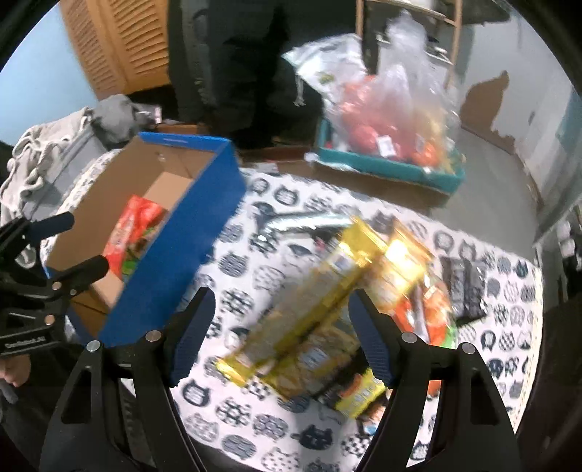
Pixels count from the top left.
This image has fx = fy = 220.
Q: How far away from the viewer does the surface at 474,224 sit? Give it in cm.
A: That's 69.7 cm.
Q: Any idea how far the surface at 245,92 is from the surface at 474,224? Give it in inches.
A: I'd say 39.1 in.
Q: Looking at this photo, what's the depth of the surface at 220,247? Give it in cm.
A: The depth is 30.8 cm.
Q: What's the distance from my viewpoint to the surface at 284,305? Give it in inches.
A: 7.8 in, roughly.
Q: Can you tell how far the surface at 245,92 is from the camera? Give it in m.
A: Looks like 0.478 m.
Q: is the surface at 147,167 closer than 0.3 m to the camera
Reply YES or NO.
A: NO
